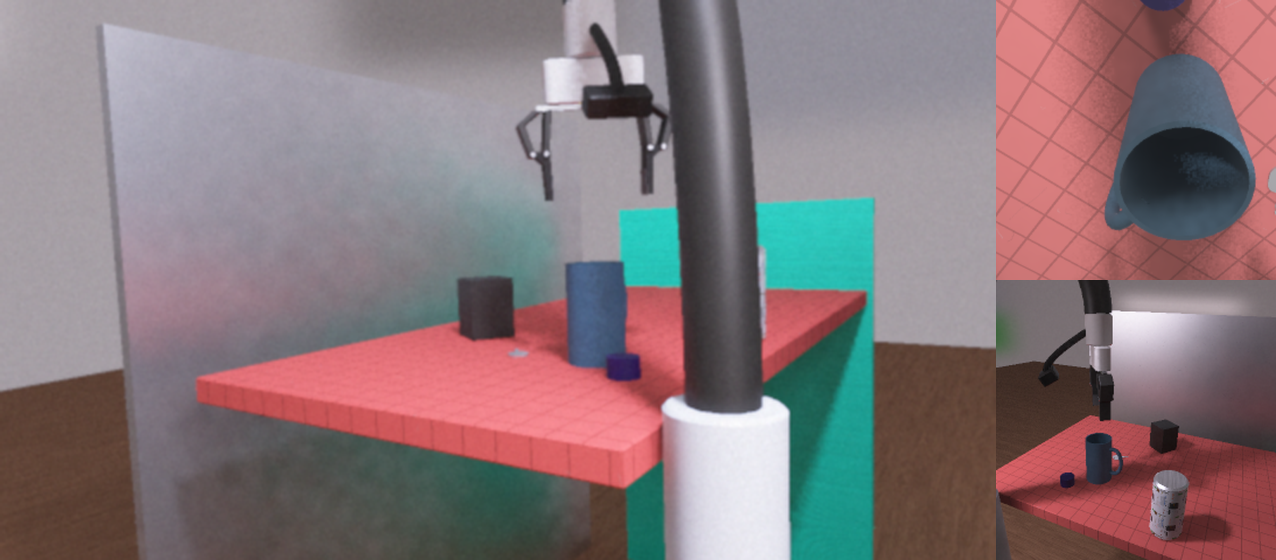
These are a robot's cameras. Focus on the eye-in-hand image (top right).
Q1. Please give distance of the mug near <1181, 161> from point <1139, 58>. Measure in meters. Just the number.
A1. 0.08

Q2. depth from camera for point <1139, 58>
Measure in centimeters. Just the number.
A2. 27

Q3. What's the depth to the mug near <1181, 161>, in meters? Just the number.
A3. 0.26

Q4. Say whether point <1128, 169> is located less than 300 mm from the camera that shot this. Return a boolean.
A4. true

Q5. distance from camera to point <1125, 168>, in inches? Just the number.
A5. 8

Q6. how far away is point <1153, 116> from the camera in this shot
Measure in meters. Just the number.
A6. 0.18

